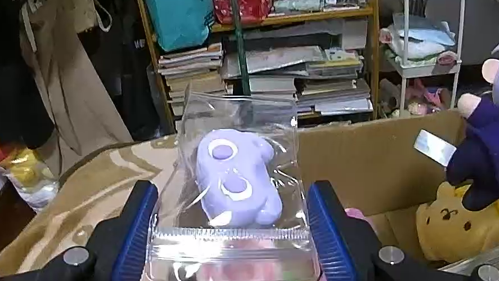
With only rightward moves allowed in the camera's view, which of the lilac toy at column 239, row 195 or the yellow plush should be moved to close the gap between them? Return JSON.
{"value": "the lilac toy"}
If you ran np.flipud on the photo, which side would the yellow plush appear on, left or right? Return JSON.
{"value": "right"}
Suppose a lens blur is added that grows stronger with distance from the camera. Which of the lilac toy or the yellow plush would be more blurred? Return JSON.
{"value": "the yellow plush"}
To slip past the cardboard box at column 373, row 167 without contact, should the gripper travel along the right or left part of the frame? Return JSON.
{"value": "left"}
